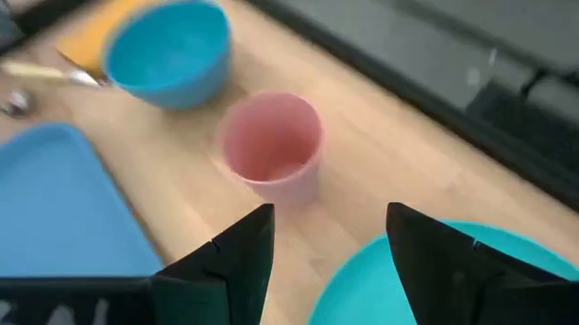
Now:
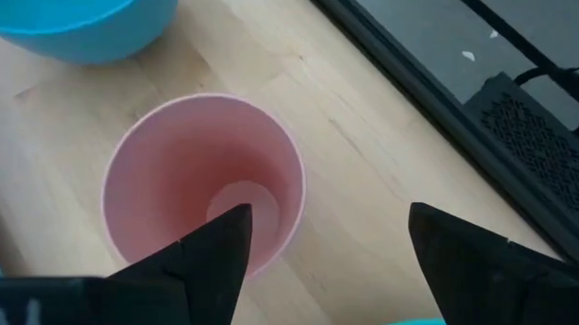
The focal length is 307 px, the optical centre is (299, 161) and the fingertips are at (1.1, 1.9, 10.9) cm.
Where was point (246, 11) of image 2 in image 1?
[273, 62]
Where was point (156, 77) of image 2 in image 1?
[221, 112]
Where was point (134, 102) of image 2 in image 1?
[209, 129]
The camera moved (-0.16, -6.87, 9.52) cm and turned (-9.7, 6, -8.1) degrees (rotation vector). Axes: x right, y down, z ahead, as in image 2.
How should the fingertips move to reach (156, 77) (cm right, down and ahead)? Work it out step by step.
Match in image 1: (221, 112)
Lens distortion: small
Without the rotation = (221, 112) rotated by (9.7, -6, 8.1) degrees = (193, 40)
Disparity in x = 193 - 156 = 37 px
Pixels from centre = 193 - 299 = -106 px
Depth = (focal length · move right - pixels from centre · move ahead) / disparity = (307 · (-0.16) - (-106) · 9.52) / 37 = (-49.12 - (-1009.12)) / 37 = 960 / 37 = 25.9 cm
Right of the camera ≈ -12.3 cm
Down from the camera ≈ -7.1 cm
From the fingertips = (right, down, depth) - fingertips = (-12.3, -7.1, 25.9) - (1.1, 1.9, 10.9) = (-13.4, -9.0, 15.0) cm
Between the fingers? no
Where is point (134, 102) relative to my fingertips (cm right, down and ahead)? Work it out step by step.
Match in image 1: (209, 129)
Lens distortion: small
Without the rotation = (209, 129) rotated by (9.7, -6, 8.1) degrees = (179, 57)
Disparity in x = 179 - 134 = 45 px
Pixels from centre = 179 - 299 = -120 px
Depth = (focal length · move right - pixels from centre · move ahead) / disparity = (307 · (-0.16) - (-120) · 9.52) / 45 = (-49.12 - (-1142.4)) / 45 = 1093.28 / 45 = 24.3 cm
Right of the camera ≈ -13.3 cm
Down from the camera ≈ -4.7 cm
From the fingertips = (right, down, depth) - fingertips = (-13.3, -4.7, 24.3) - (1.1, 1.9, 10.9) = (-14.4, -6.6, 13.4) cm
Between the fingers? no
